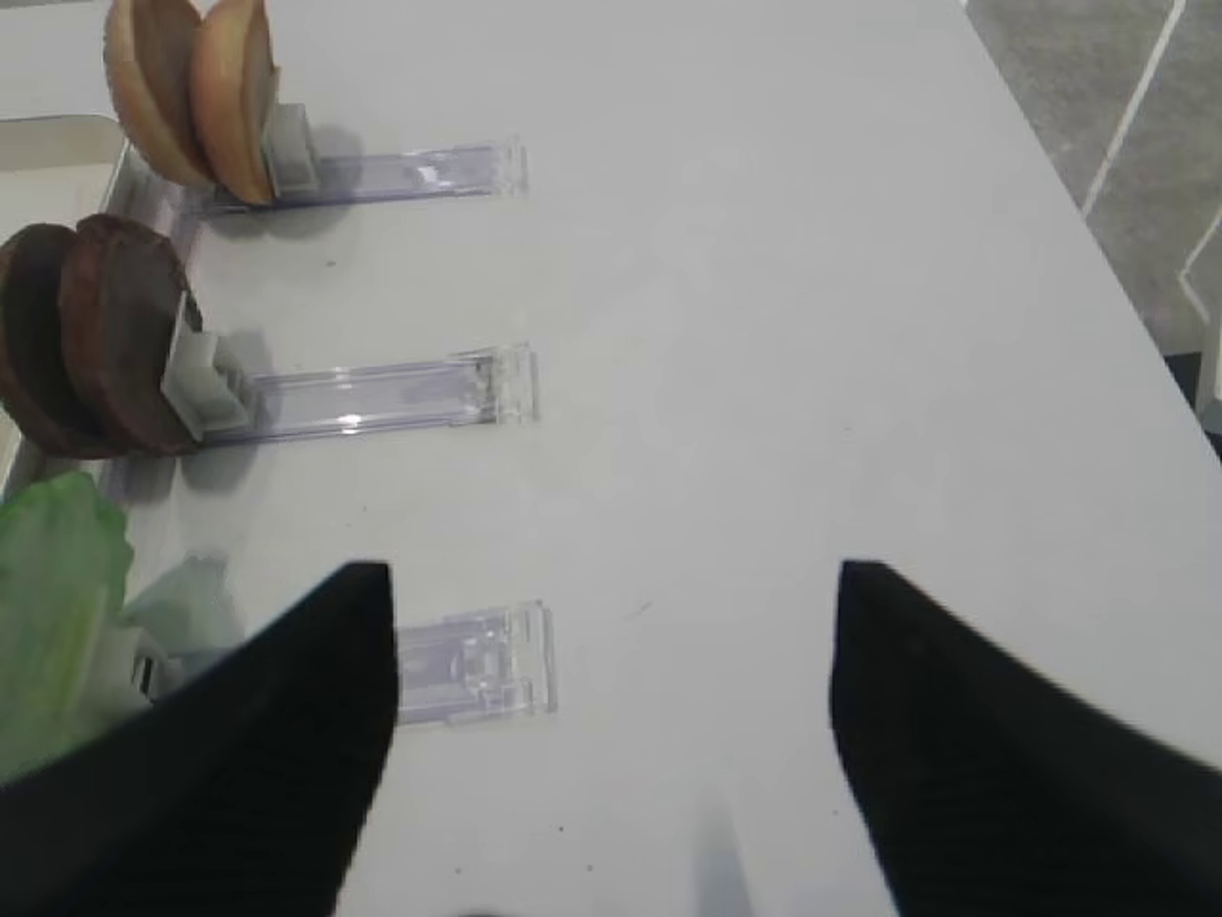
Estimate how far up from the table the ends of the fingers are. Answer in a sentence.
I'd estimate 203 mm.
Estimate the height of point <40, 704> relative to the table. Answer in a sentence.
It's 69 mm up.
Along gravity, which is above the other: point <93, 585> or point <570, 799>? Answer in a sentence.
It's point <93, 585>.
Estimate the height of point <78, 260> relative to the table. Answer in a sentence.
Its height is 94 mm.
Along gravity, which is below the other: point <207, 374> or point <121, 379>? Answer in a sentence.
Point <207, 374> is lower.
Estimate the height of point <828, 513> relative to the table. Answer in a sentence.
Its height is 0 mm.
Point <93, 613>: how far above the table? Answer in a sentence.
Its height is 55 mm.
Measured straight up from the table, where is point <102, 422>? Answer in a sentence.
Its height is 54 mm.
